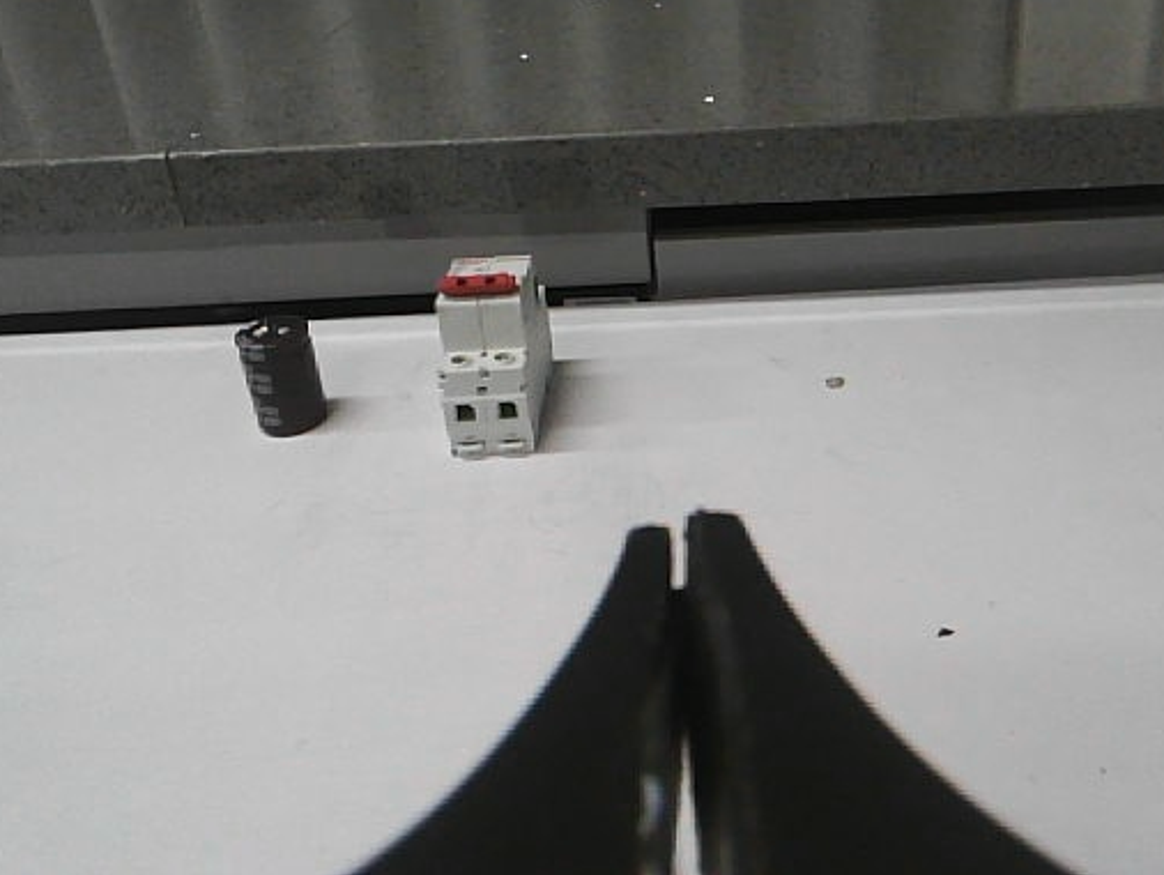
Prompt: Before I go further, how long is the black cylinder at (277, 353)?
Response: 0.05 meters end to end.

